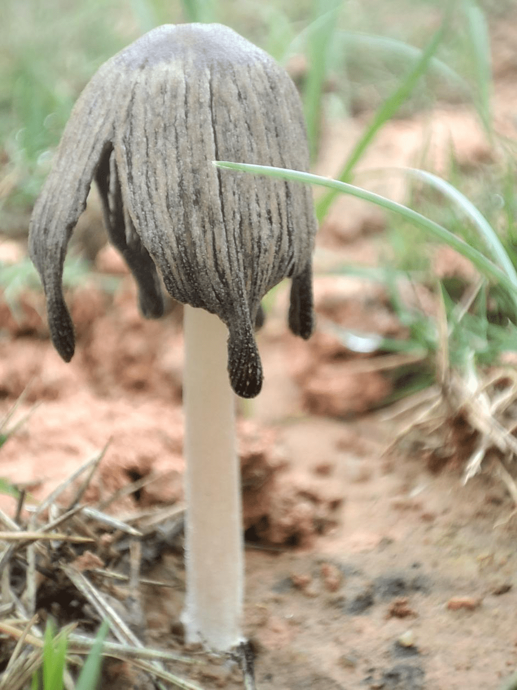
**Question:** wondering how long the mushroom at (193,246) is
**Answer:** About 7.7 cm.

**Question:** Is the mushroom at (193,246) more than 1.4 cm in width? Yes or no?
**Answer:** Yes.

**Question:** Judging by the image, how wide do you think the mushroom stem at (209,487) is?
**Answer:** About 0.8 cm.

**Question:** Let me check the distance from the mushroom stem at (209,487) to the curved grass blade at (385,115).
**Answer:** About 7.0 cm.

